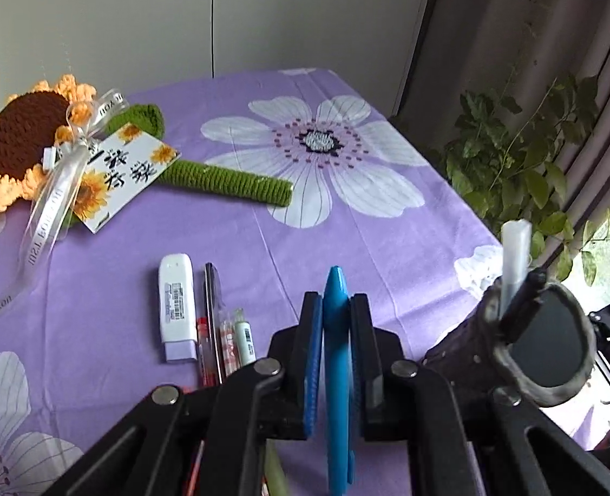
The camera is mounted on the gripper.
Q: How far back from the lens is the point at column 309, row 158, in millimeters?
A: Roughly 338 mm
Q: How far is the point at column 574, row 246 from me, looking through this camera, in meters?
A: Roughly 0.507 m
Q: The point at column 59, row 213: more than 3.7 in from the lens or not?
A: Yep
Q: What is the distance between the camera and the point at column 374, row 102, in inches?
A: Roughly 33.5 in
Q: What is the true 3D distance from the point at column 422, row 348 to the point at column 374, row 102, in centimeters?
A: Roughly 80.2 cm
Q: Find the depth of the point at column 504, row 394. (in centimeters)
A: Roughly 6.6 cm
